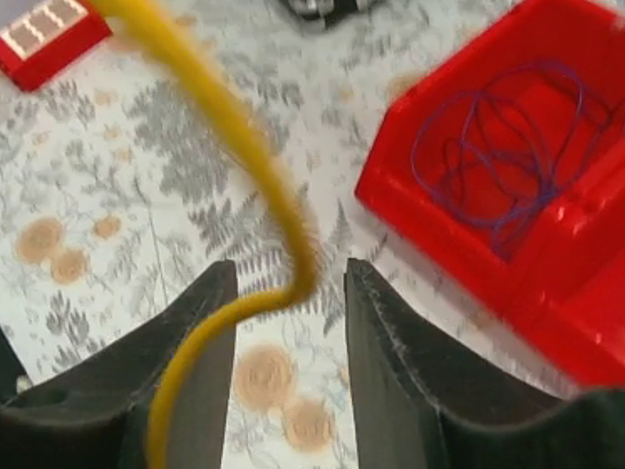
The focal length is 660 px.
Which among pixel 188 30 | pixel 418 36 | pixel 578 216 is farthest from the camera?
pixel 188 30

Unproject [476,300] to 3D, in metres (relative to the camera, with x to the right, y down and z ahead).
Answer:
(0.091, 0.036, 0.370)

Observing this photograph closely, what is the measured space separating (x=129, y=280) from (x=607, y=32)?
1.131 feet

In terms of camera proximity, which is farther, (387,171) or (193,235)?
(193,235)

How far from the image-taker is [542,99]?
0.454 metres

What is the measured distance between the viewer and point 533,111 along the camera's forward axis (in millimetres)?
451

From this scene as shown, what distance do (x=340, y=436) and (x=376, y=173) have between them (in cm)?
15.3

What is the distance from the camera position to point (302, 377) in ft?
1.288

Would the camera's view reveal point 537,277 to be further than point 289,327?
No

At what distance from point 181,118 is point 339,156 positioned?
141mm

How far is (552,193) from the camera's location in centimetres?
41.5

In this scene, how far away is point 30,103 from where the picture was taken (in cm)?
57.8

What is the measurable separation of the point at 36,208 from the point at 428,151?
1.004 ft

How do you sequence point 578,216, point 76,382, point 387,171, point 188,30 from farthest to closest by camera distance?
point 188,30 → point 387,171 → point 578,216 → point 76,382

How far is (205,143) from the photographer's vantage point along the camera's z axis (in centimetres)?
50.6

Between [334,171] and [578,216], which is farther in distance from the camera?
[334,171]

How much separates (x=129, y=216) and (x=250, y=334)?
14.1 cm

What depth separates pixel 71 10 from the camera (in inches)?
22.91

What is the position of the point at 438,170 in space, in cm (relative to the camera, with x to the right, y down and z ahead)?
(8.2, -4.2, 43.0)

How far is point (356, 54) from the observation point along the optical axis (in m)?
0.522

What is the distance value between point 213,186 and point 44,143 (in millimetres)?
172

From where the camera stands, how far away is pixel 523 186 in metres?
0.424

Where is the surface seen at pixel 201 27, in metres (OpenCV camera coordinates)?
(-0.100, -0.187, 0.582)
